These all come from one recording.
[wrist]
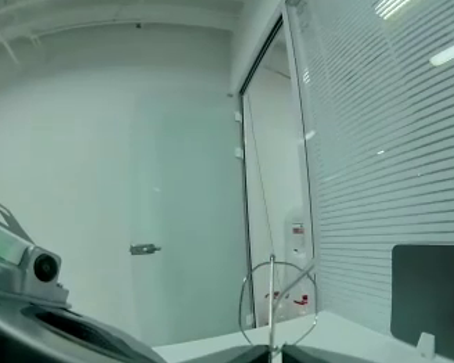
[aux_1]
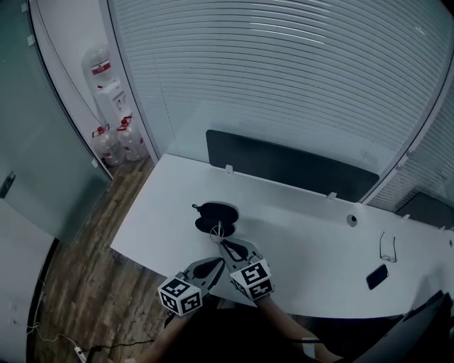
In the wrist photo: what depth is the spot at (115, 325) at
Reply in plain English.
Roughly 1.18 meters.
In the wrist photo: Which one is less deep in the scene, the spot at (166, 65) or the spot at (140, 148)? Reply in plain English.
The nearer one is the spot at (140, 148).
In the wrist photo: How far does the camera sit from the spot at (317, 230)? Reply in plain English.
Somewhere near 0.68 meters.
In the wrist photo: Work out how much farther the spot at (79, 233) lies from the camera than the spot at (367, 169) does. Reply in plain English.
Close to 0.86 meters.
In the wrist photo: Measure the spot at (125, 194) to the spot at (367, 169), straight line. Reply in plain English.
Best guess: 1.48 meters.
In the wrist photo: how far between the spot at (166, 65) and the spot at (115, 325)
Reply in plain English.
Somewhere around 2.11 meters.
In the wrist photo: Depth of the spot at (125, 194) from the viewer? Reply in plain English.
Around 1.49 meters.
